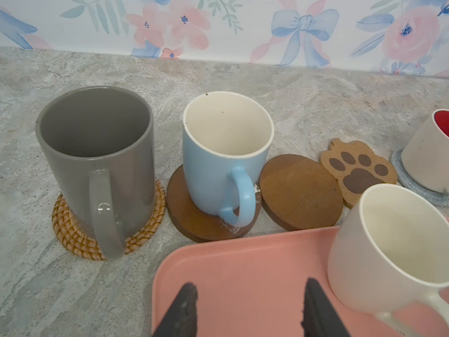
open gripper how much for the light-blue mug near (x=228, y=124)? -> 71 millimetres
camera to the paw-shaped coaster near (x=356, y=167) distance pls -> 401 millimetres
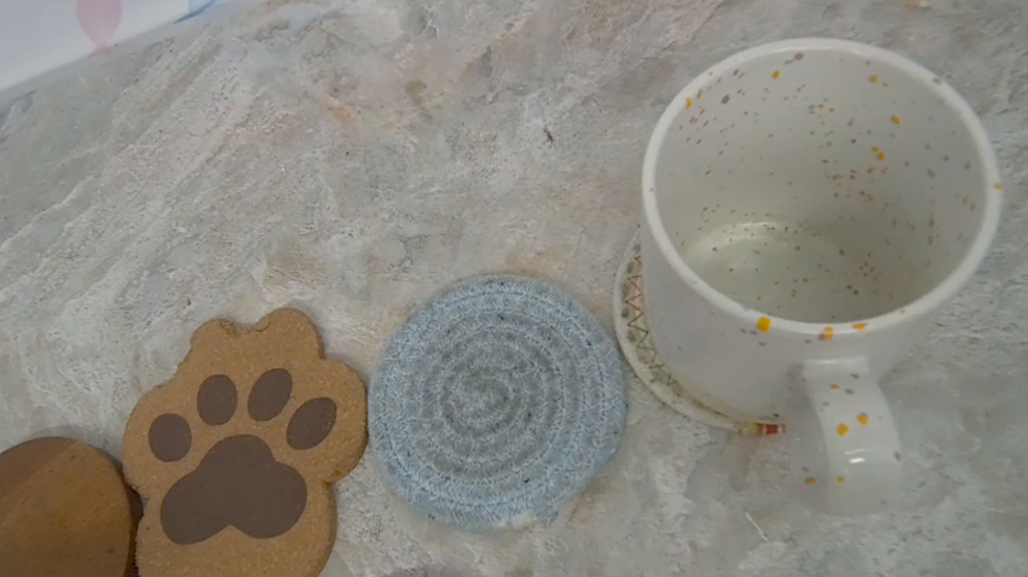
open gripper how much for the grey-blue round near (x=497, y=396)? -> 102 millimetres
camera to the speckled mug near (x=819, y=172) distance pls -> 248 millimetres
